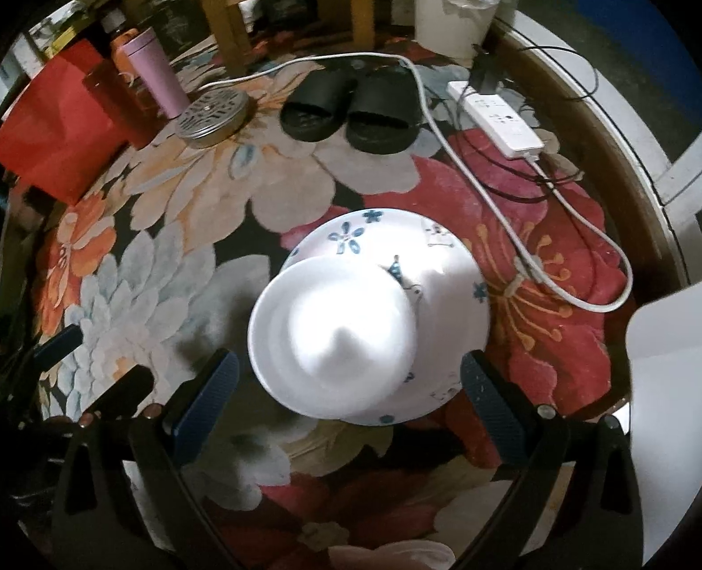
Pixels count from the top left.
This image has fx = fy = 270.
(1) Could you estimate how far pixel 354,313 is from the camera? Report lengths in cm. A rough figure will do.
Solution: 19
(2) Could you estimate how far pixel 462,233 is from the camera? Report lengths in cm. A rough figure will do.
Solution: 30
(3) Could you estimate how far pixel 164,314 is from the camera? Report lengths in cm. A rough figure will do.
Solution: 29
